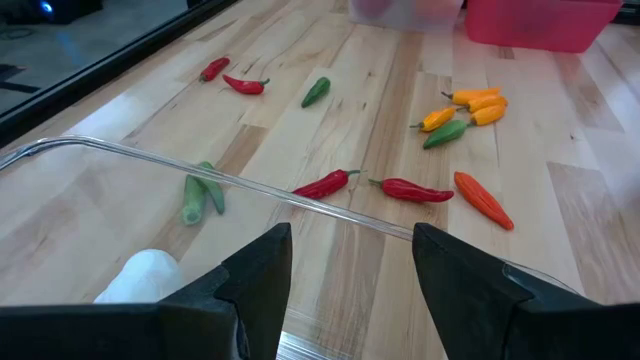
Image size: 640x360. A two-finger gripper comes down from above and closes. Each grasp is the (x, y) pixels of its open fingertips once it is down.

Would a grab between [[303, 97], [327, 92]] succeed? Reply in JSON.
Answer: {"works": false, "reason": "slips"}

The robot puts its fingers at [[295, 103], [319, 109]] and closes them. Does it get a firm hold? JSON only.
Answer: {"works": false, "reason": "slips"}

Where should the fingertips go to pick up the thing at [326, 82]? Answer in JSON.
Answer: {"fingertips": [[303, 91], [329, 98]]}

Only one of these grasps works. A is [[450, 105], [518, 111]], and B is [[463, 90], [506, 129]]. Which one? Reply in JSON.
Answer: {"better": "B", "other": "slips"}

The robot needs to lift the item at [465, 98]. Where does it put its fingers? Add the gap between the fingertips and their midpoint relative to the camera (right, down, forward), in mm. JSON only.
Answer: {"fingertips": [[452, 88], [505, 131]], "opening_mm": 89, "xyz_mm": [169, -83, 354]}

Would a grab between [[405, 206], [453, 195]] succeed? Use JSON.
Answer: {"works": false, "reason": "slips"}

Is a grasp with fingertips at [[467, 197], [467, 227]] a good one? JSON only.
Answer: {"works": false, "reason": "misses"}

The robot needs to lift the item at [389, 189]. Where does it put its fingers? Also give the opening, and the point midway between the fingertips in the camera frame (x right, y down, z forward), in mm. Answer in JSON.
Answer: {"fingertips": [[402, 216], [424, 178]], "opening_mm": 49, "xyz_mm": [73, 10, 260]}

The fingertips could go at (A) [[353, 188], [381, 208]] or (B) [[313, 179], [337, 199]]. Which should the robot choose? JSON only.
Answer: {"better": "B", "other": "misses"}

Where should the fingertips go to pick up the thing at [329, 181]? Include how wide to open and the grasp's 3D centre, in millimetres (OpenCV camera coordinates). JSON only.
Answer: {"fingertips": [[310, 177], [335, 203]], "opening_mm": 36, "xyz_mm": [0, 5, 264]}

